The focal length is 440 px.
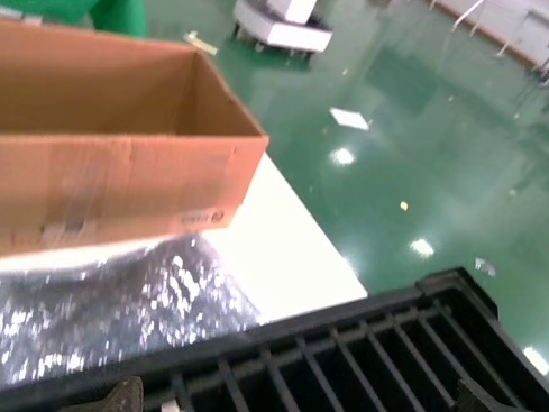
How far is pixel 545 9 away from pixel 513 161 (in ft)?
12.636

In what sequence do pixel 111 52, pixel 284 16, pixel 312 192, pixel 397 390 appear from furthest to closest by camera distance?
pixel 284 16
pixel 312 192
pixel 111 52
pixel 397 390

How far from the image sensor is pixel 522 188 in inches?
128.35

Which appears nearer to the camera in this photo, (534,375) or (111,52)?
(534,375)

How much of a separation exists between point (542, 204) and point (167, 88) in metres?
3.263

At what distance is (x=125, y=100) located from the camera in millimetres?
682

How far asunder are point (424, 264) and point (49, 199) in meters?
1.894

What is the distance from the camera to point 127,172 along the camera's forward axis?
0.478 meters

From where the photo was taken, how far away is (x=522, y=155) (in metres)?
3.798

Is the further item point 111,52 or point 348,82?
point 348,82

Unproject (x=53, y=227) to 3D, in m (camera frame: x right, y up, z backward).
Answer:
(-0.244, -0.024, -0.483)

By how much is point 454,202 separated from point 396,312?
2411mm

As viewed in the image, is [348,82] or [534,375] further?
[348,82]

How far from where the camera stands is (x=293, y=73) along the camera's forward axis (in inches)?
126.08

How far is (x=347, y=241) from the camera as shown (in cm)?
198.4

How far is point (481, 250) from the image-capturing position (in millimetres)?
2369

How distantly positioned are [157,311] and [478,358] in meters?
0.340

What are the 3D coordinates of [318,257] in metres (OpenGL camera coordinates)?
(0.067, -0.079, -0.679)

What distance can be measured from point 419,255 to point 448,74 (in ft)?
11.178

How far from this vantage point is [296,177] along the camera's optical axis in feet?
7.262

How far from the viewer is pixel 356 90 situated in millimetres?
3431

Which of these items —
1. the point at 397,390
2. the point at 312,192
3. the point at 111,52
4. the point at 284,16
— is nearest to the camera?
the point at 397,390

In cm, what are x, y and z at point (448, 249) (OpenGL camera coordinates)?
(88.5, -22.3, -224.0)
